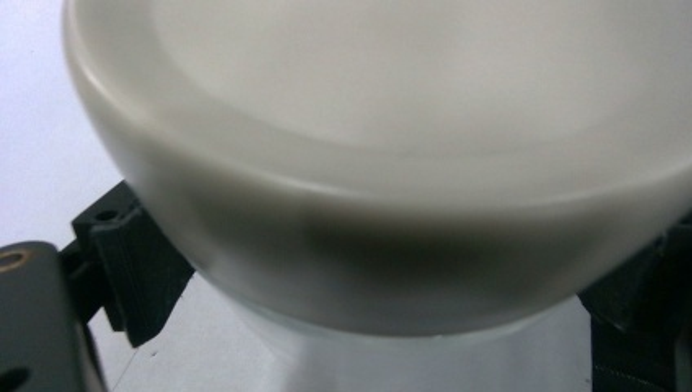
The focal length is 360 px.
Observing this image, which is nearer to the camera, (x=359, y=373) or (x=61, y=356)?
(x=61, y=356)

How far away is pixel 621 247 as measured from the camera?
0.237 feet

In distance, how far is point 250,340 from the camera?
16.7 cm

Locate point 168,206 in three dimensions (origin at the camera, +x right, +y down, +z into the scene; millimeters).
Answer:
(-39, 2, 78)

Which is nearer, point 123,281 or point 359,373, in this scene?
point 123,281

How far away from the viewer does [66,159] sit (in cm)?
21.8

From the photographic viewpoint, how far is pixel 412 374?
160mm

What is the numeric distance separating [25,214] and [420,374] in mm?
229

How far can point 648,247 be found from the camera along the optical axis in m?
0.066

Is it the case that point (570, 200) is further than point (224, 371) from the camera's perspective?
No

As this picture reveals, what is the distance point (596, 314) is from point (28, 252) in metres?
0.118

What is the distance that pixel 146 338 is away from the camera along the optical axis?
0.075 meters

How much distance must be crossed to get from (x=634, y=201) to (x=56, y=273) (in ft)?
0.367

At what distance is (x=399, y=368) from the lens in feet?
0.527

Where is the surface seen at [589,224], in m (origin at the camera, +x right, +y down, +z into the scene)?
(0.049, 0.006, 0.071)

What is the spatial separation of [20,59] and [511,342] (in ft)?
1.248

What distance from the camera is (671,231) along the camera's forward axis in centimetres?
6.4

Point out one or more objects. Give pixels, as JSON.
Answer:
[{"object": "lid", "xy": [368, 123]}]
